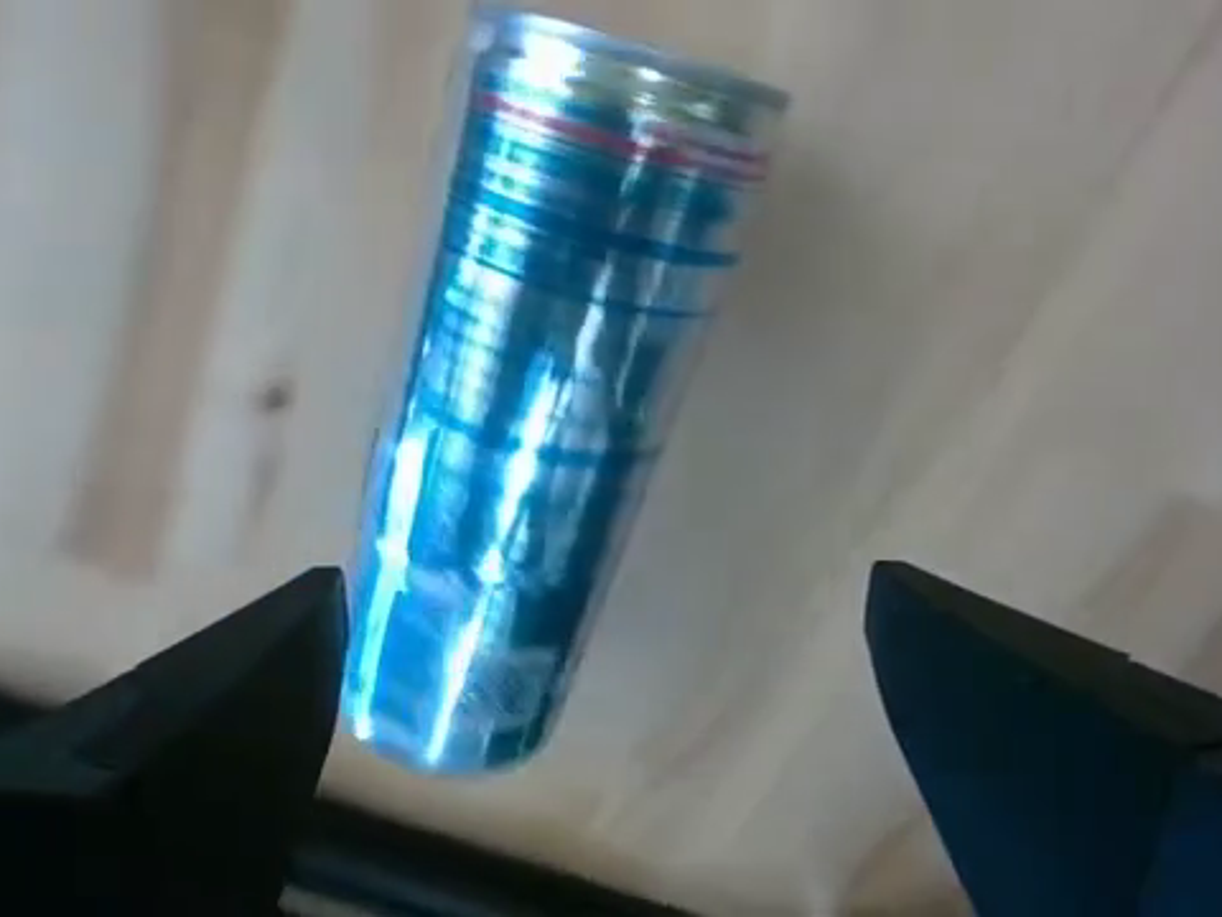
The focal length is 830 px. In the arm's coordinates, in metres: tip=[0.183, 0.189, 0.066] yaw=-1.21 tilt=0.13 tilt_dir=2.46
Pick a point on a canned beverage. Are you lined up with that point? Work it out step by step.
Canned beverage: pixel (612, 136)
Where the gripper would land: (612, 512)
Offset right in the image ≈ -0.002 m
Offset up in the image ≈ 0.057 m
Image right, in the arm's axes = (cos(yaw), sin(yaw)) = (cos(-1.21), sin(-1.21)) = (0.353, -0.936)
Image up, in the arm's axes = (-sin(yaw), cos(yaw)) = (0.936, 0.353)
Move = offset right × image right + offset up × image up = -0.002 × (0.353, -0.936) + 0.057 × (0.936, 0.353) = (0.053, 0.022) m
Goal = tip + move = (0.183, 0.189) + (0.053, 0.022) = (0.236, 0.211) m
Length of the move = √(0.053² + 0.022²) = 0.057 m
Lined up (within 0.02 m)? 0.057 ≥ 0.02, so no
